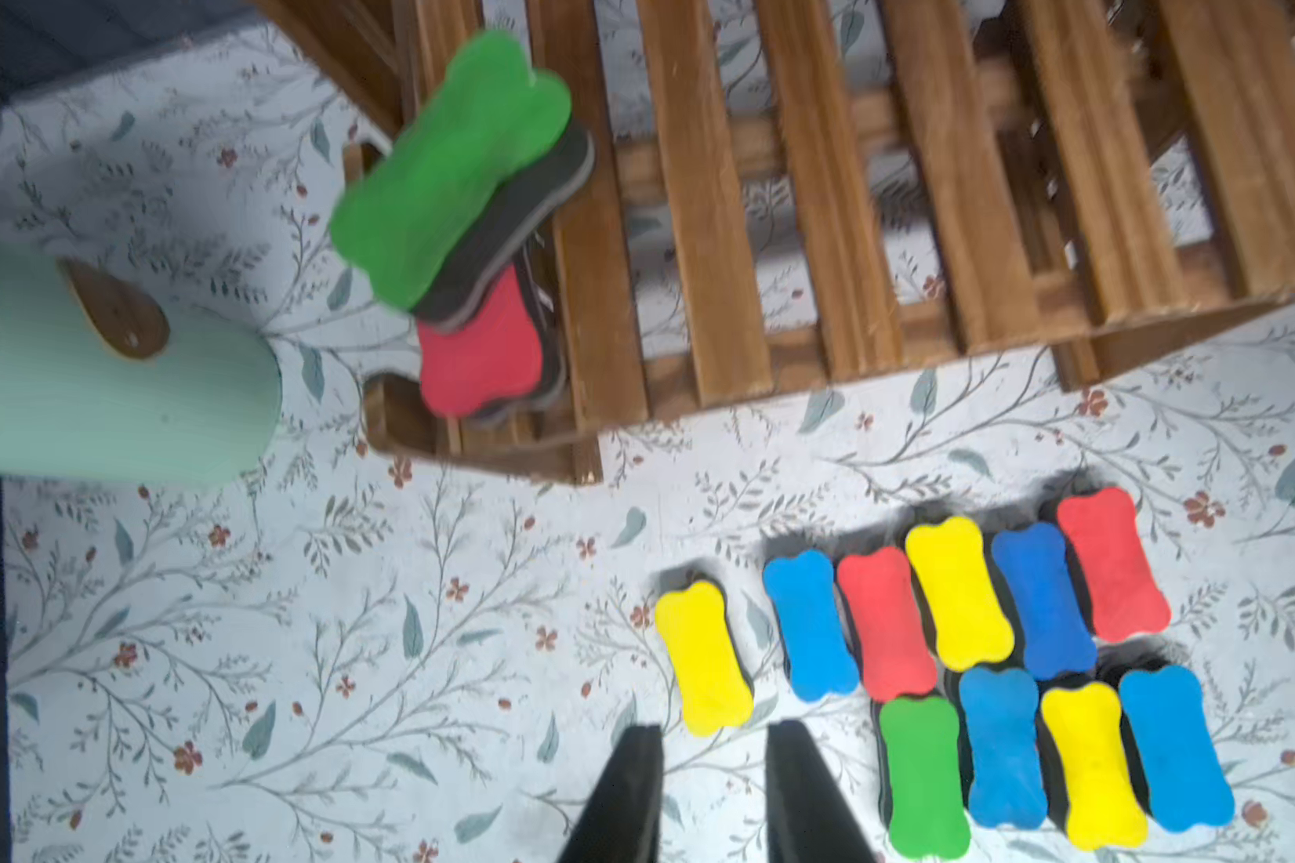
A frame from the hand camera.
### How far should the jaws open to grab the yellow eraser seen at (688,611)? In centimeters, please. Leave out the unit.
3.3

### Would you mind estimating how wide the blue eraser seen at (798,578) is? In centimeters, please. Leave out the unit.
3.0

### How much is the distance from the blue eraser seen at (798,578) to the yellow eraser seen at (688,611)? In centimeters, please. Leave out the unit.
6.1

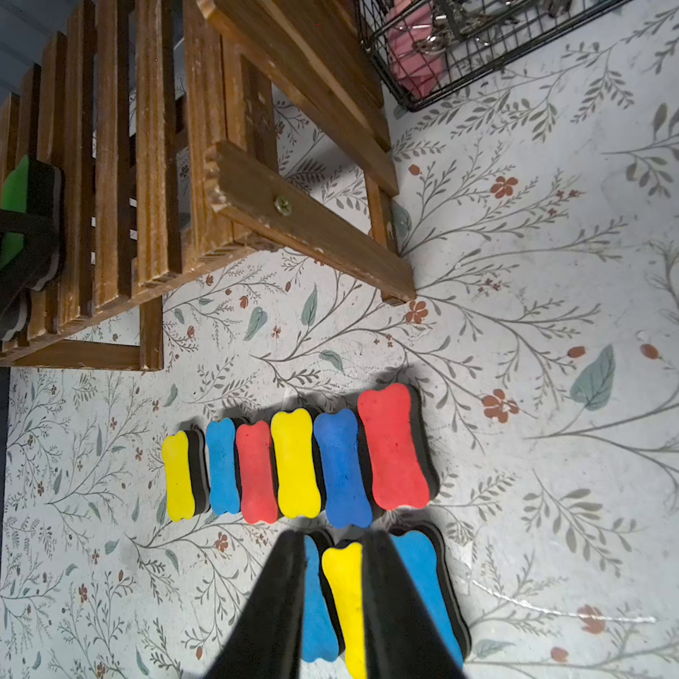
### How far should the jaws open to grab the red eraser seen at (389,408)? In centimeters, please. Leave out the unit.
3.6

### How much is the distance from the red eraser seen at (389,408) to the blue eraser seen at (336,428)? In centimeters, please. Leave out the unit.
4.1

